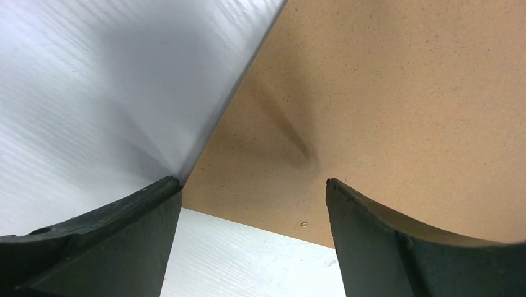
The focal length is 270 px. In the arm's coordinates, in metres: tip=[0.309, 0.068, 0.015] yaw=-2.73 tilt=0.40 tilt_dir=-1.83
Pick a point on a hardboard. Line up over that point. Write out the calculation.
Hardboard: at (378, 102)
Going straight down, the gripper lands at: (249, 173)
Gap right in the picture ≈ 0.072 m
Gap up in the picture ≈ 0.038 m
Picture right, in the arm's axes = (cos(yaw), sin(yaw)) = (cos(-2.73), sin(-2.73)) = (-0.916, -0.400)
Picture up, in the arm's axes = (-sin(yaw), cos(yaw)) = (0.400, -0.916)
Move = gap right × picture right + gap up × picture up = 0.072 × (-0.916, -0.400) + 0.038 × (0.400, -0.916) = (-0.051, -0.064) m
Goal = tip + move = (0.309, 0.068) + (-0.051, -0.064) = (0.258, 0.004) m
Distance to move = √((-0.051)² + (-0.064)²) = 0.082 m
Lined up already (within 0.02 m)? 0.082 ≥ 0.02, so no
